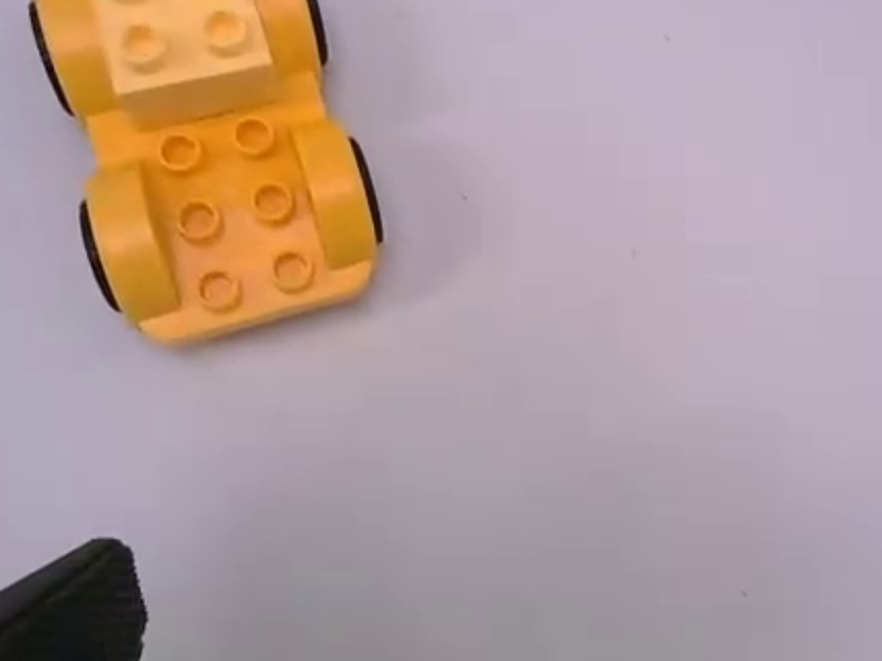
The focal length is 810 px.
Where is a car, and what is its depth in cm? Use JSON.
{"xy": [234, 222], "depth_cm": 17.7}
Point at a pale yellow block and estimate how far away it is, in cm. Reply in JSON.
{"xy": [176, 11], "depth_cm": 16.5}
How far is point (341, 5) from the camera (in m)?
0.217
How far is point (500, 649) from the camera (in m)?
0.191
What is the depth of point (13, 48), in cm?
19.5
